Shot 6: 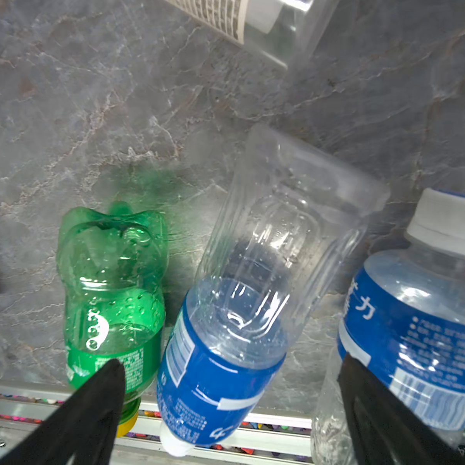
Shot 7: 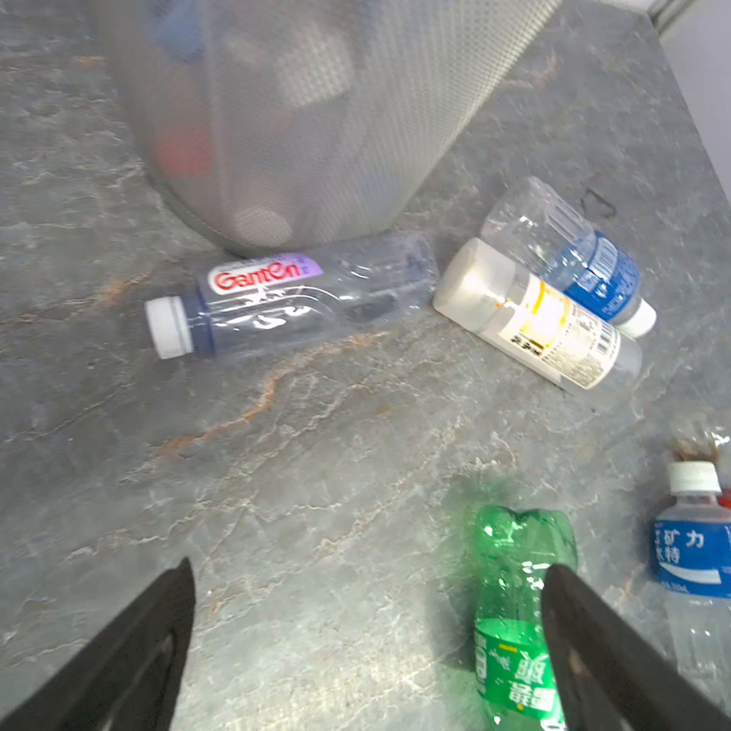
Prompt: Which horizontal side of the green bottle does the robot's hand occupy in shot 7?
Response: Left

